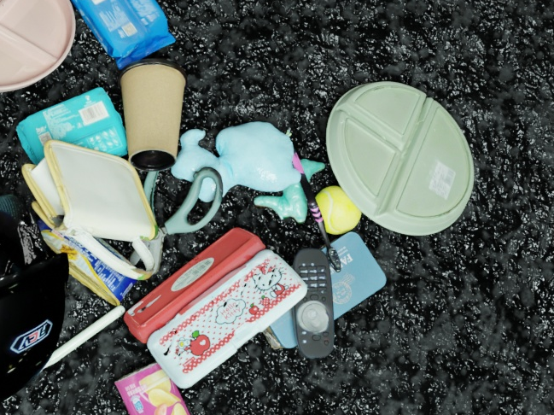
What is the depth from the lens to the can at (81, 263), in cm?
99.3
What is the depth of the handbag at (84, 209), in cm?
95.0
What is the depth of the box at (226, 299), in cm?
97.1
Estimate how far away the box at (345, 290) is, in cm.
102.8
